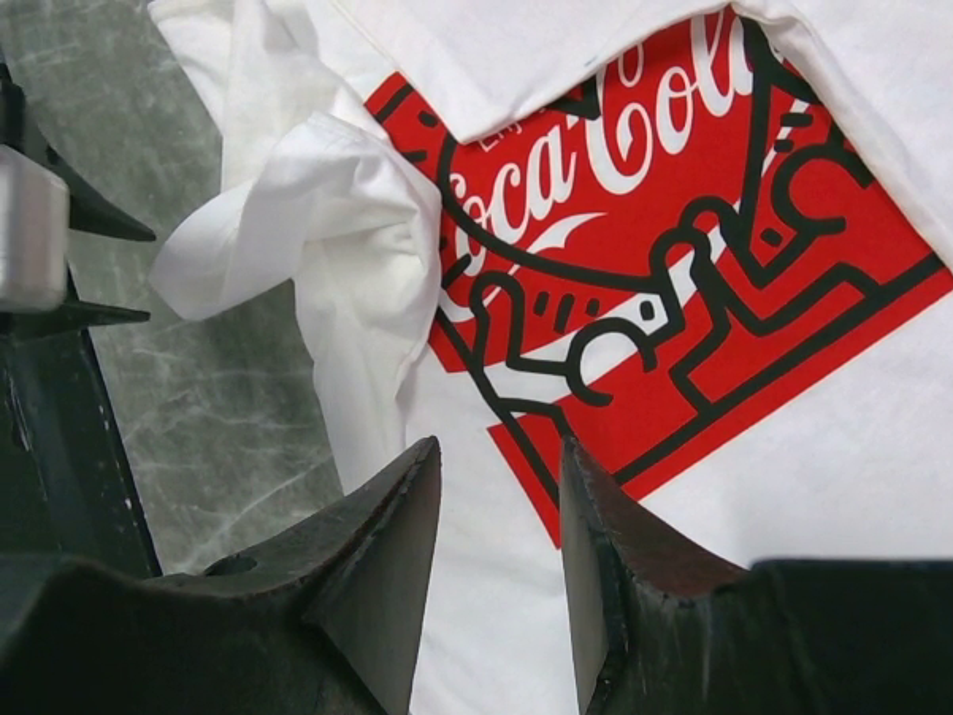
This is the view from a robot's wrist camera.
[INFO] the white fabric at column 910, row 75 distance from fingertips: 246 millimeters
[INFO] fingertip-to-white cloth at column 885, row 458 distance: 190 millimeters
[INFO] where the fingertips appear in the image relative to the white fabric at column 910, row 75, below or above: below
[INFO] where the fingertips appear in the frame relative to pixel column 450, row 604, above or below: above
